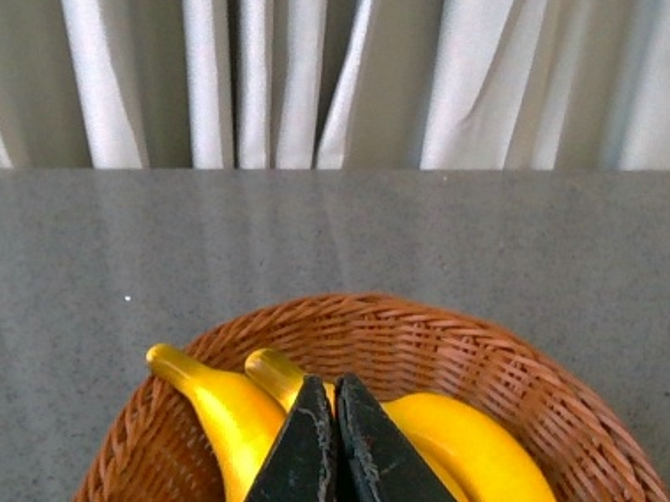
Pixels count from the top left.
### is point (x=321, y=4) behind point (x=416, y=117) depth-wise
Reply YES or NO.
NO

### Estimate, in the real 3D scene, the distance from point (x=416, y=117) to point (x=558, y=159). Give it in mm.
Roughly 140 millimeters.

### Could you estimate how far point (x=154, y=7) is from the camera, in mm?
Depth: 601 millimeters.

